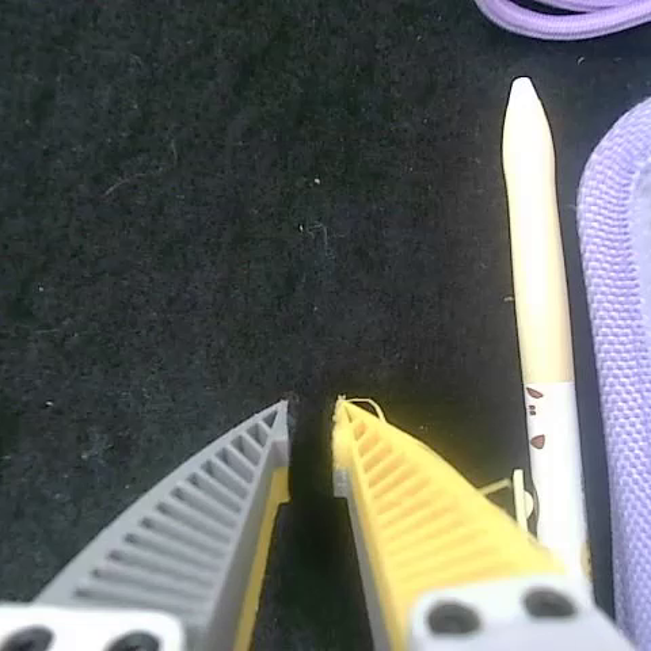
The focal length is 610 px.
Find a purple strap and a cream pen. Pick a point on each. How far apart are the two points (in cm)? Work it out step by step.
Purple strap: pixel (563, 26), depth ≈ 15.5 cm
Cream pen: pixel (539, 271), depth ≈ 14.6 cm
Difference across the image ≈ 6.3 cm
Depth difference = 15.5 - 14.6 = 0.9 cm
Straight-line distance = sqrt(difference across the image^2 + depth difference^2) = sqrt(6.3^2 + 0.9^2) = 6.4 cm
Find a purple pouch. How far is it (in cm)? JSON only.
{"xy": [610, 341], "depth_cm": 14.3}
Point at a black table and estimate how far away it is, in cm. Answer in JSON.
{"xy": [151, 204], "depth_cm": 15.2}
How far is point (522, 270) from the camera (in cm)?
14.8
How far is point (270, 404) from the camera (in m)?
0.149
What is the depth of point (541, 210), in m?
0.147
